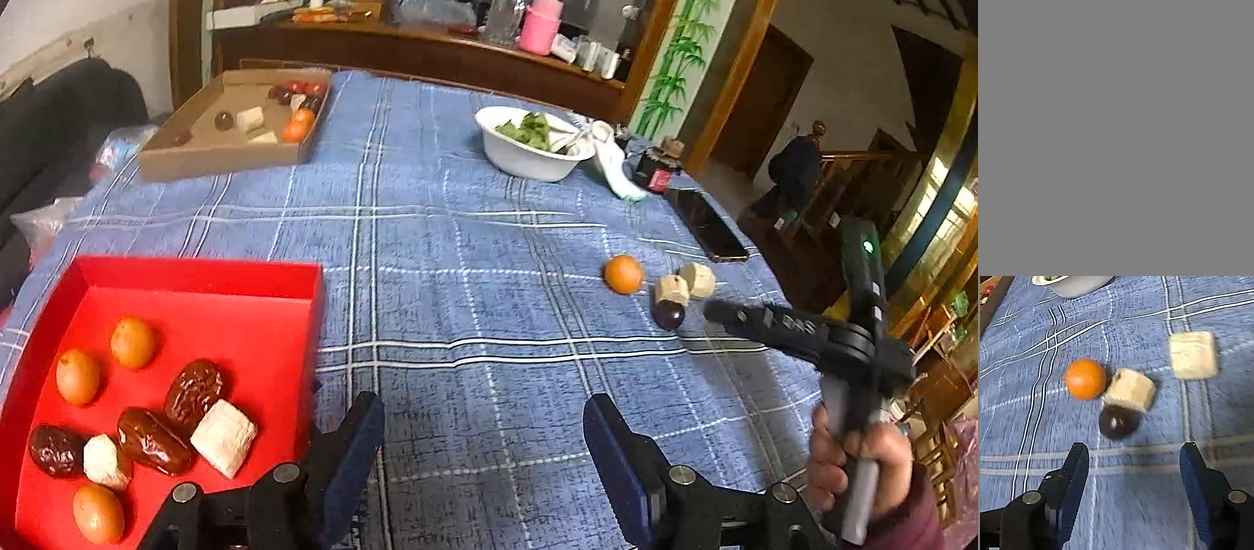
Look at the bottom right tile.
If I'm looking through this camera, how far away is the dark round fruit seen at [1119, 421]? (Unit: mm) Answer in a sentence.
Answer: In camera coordinates, the dark round fruit seen at [1119, 421] has a depth of 168 millimetres.
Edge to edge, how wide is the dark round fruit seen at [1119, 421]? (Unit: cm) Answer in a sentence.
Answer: Side to side, the width of the dark round fruit seen at [1119, 421] is about 2.8 centimetres.
